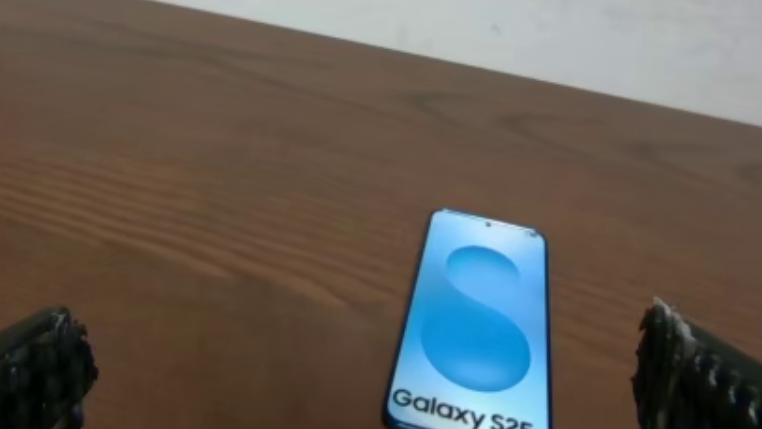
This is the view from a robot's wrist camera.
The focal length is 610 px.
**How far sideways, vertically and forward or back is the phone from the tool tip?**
Right by 1.9 inches, then down by 6.0 inches, then forward by 5.3 inches

